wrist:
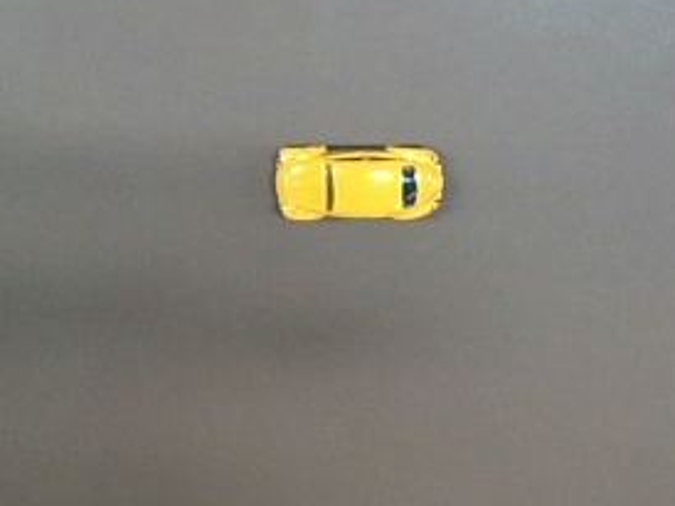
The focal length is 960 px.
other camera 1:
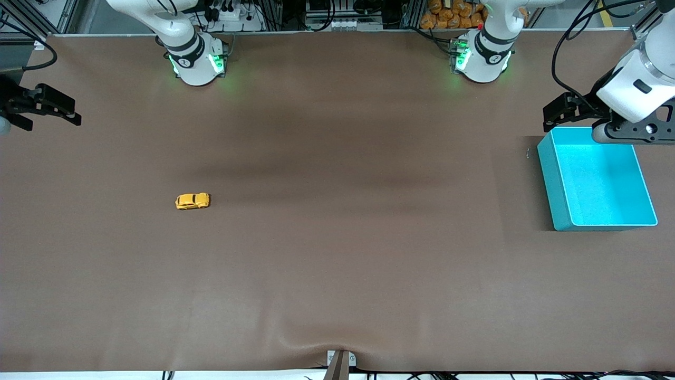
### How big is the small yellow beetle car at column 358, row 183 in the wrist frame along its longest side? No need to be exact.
107 millimeters.

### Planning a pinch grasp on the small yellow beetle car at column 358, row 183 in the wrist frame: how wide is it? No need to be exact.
45 millimeters.

